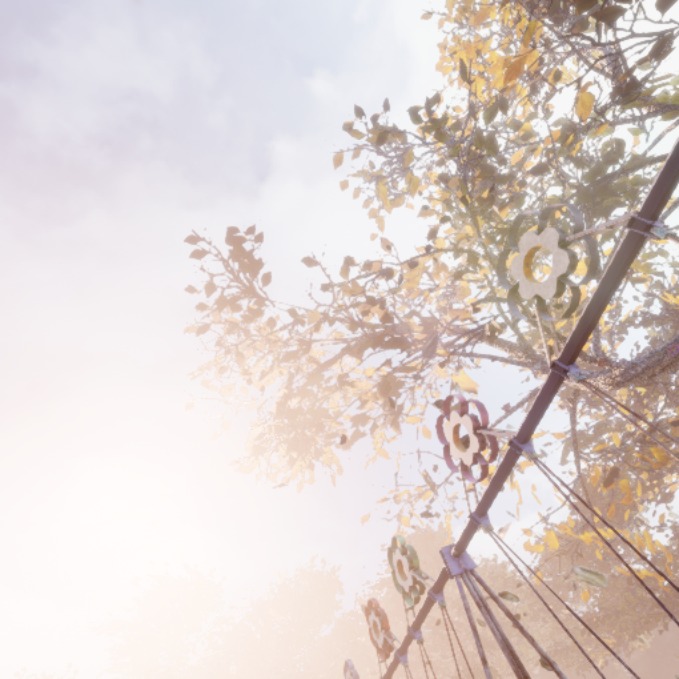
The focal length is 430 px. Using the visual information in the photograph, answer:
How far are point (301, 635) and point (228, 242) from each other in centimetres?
6585

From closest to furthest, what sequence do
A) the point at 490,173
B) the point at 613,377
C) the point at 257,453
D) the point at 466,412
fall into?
1. the point at 466,412
2. the point at 490,173
3. the point at 613,377
4. the point at 257,453

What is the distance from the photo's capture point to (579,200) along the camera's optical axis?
15.7 meters

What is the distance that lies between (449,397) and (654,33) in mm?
16004

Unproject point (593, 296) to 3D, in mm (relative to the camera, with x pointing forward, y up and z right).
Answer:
(3613, 366, 2224)

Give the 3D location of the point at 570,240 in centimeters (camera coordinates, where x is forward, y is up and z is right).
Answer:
(383, 89, 212)

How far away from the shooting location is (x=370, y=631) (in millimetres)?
9232

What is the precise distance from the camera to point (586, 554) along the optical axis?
41387mm

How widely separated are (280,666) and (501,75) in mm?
71970

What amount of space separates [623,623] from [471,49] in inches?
1910

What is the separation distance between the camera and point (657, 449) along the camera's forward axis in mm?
18923

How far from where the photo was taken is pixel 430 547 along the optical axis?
51391mm

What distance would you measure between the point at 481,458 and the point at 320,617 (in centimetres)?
7478

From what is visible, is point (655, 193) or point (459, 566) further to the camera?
point (459, 566)

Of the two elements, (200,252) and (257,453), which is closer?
(200,252)

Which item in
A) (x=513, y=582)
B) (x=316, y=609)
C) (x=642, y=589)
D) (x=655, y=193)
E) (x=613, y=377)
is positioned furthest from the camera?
(x=316, y=609)

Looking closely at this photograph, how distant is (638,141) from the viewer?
2463 cm

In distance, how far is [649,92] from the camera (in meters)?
12.4

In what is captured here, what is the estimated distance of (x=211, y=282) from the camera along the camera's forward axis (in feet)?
61.2

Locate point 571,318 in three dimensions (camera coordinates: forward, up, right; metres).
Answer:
(22.82, 1.07, 12.87)

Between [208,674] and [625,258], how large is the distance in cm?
7196

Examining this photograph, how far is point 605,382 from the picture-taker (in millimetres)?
15003

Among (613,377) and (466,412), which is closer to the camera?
(466,412)
